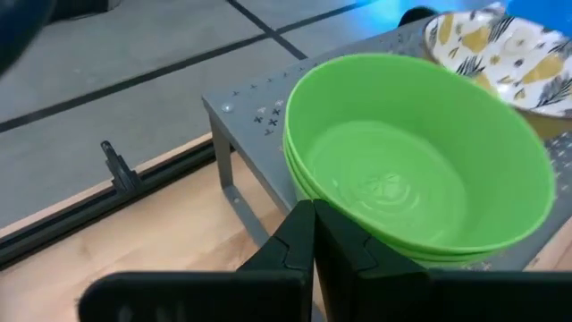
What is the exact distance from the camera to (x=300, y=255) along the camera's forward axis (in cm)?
6.5

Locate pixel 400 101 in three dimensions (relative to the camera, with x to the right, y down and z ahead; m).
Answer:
(0.070, -0.039, 0.179)

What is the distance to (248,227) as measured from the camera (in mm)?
311

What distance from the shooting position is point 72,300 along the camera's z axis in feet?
0.850

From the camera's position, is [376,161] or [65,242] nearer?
[376,161]

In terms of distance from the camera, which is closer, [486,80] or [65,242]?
[486,80]

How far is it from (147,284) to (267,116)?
187mm

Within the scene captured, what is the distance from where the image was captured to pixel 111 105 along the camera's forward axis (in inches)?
63.10

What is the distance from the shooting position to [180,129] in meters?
1.525

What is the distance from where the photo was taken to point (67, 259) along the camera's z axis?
0.279m

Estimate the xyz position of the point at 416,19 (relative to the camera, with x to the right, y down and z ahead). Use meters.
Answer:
(0.256, -0.289, 0.574)

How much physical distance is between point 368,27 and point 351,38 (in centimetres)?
25.4

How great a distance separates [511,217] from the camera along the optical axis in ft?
0.414

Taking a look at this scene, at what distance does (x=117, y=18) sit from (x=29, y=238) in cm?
243.6

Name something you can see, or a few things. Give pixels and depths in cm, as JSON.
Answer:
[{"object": "green bowl", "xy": [419, 170], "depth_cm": 17.0}]

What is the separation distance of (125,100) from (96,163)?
440 millimetres

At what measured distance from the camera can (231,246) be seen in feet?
0.983

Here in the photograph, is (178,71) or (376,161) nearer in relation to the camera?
(376,161)
